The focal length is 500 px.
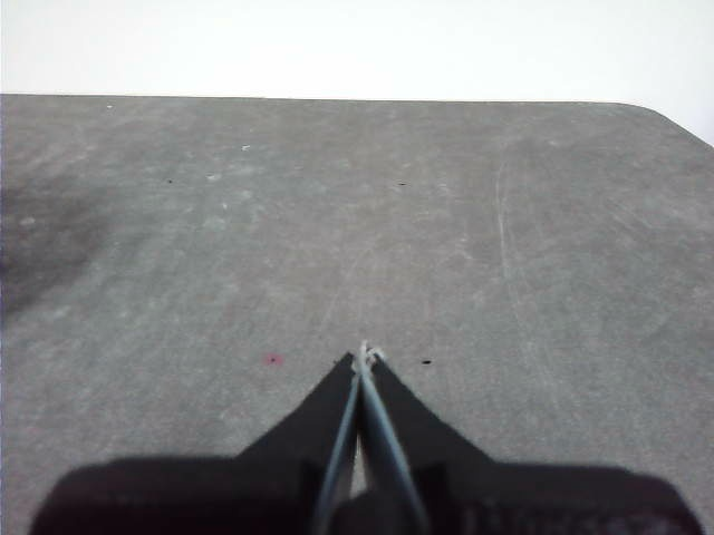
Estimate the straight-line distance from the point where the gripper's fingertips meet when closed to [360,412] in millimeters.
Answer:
20

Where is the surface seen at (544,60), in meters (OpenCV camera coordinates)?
(0.245, -0.282, 0.693)

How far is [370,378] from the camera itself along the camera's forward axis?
111 millimetres

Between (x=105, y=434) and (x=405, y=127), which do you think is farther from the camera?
(x=405, y=127)

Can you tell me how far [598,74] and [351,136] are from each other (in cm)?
37.1

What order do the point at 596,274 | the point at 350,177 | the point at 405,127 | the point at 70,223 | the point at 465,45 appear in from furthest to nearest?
the point at 465,45 → the point at 405,127 → the point at 350,177 → the point at 70,223 → the point at 596,274

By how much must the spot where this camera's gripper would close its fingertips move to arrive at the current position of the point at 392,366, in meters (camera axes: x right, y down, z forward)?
(0.016, 0.033, 0.161)

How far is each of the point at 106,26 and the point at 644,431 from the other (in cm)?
74.5

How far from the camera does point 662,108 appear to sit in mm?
729

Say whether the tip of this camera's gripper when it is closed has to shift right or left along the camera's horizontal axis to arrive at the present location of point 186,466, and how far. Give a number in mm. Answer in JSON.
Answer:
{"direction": "left", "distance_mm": 20}

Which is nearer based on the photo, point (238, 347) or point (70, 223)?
point (238, 347)

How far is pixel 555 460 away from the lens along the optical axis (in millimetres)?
245

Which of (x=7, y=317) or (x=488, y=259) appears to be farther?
(x=488, y=259)

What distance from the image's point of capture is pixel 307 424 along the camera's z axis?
0.089m

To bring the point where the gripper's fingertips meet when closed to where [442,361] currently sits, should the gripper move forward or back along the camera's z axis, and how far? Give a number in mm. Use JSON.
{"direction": "forward", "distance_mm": 165}

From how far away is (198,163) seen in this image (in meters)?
0.528

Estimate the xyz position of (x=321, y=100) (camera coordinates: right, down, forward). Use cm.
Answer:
(-6.3, -23.6, 71.9)

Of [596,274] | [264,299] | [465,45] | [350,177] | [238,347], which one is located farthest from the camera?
[465,45]

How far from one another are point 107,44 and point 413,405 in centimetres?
74.9

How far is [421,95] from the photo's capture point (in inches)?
28.29

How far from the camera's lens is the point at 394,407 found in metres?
0.097

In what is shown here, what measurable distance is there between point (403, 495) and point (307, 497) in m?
0.023

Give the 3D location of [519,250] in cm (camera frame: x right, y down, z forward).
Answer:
(12.2, -1.3, 40.2)

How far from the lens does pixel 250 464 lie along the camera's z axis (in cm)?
5.7

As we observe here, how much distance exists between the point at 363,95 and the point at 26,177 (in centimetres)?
42.8

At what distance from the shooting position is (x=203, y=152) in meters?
0.555

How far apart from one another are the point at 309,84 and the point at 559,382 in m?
0.564
